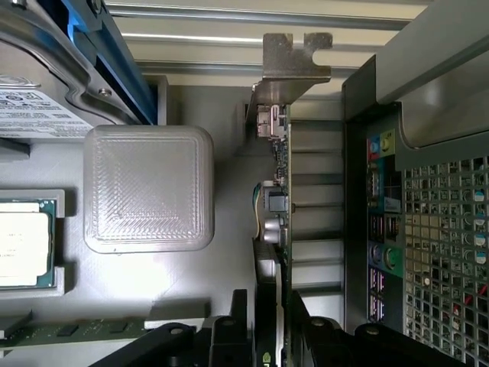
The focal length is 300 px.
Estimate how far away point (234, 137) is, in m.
0.206
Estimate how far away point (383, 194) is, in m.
0.185
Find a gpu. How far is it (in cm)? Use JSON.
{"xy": [282, 192], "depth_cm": 13.1}
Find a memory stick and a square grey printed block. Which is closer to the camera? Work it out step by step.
Memory stick: pixel (69, 331), depth ≈ 17.4 cm
Square grey printed block: pixel (149, 187), depth ≈ 6.3 cm
Compare the depths: 6.3 < 17.4
Closer to the camera: square grey printed block
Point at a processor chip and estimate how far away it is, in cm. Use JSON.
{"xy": [23, 248], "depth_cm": 17.3}
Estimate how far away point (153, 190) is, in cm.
6.3
